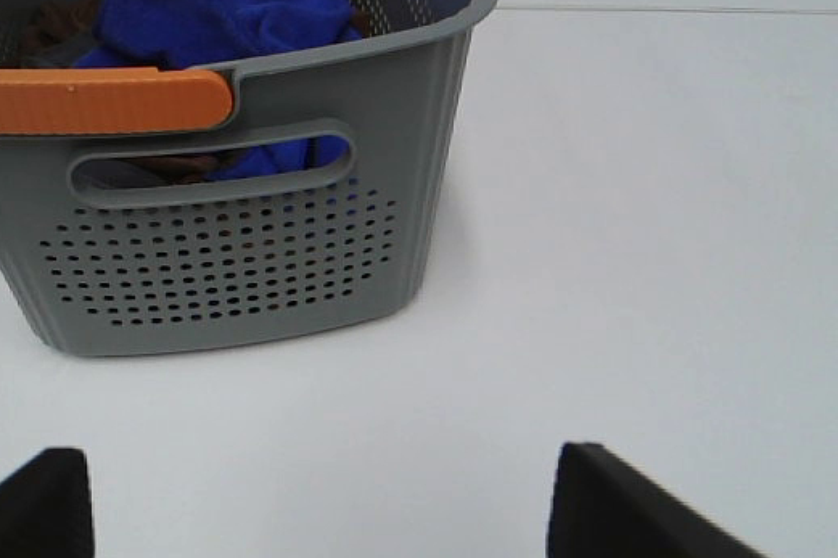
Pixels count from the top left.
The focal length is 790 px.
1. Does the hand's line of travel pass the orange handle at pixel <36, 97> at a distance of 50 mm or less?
No
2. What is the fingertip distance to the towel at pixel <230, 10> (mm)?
It measures 404 mm.
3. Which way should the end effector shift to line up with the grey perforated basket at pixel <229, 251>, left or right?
I'm going with left.
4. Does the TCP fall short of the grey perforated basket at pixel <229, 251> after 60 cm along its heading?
No
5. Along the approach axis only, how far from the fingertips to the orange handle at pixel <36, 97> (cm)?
20.0 cm more.
